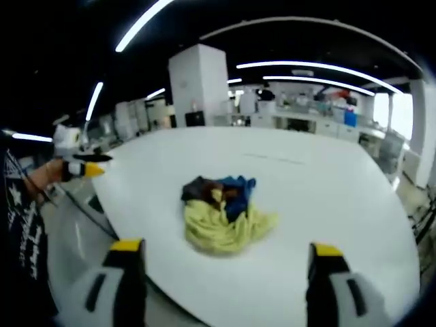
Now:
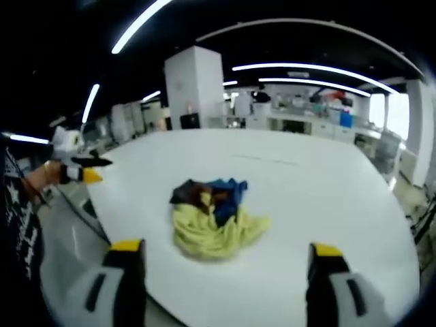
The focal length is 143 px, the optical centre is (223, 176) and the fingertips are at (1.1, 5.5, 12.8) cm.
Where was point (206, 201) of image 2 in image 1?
[217, 197]
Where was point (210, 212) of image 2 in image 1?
[221, 208]
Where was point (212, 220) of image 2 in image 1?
[224, 216]
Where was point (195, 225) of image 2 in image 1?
[207, 220]
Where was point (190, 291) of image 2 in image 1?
[202, 286]
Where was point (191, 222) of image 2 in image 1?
[203, 218]
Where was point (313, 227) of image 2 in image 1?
[318, 225]
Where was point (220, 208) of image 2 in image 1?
[230, 204]
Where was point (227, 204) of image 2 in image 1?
[237, 201]
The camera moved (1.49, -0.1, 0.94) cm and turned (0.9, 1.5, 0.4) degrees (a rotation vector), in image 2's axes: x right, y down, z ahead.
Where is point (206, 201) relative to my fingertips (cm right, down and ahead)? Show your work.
Same point in image 1: (217, 197)
Lens distortion: small
With the camera's turn undone = (217, 197) rotated by (-0.9, -1.5, -0.4) degrees = (213, 199)
Shift in x = 213 − 206 = 7 px, too small to triangulate
Estimated depth ≈ 29.1 cm
Right of the camera ≈ -3.7 cm
Down from the camera ≈ 5.1 cm
From the fingertips = (right, down, depth) − fingertips = (-3.7, 5.1, 29.1) − (1.1, 5.5, 12.8) = (-4.8, -0.4, 16.3) cm
Between the fingers? no
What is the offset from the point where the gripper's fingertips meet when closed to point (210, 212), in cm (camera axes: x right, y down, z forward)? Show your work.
Same point in image 1: (221, 208)
Lens distortion: small
With the camera's turn undone = (221, 208) rotated by (-0.9, -1.5, -0.4) degrees = (217, 210)
Shift in x = 217 − 210 = 7 px, too small to triangulate
Estimated depth ≈ 27.7 cm
Right of the camera ≈ -2.7 cm
Down from the camera ≈ 7.1 cm
From the fingertips = (right, down, depth) − fingertips = (-2.7, 7.1, 27.7) − (1.1, 5.5, 12.8) = (-3.8, 1.6, 14.9) cm
Between the fingers? no
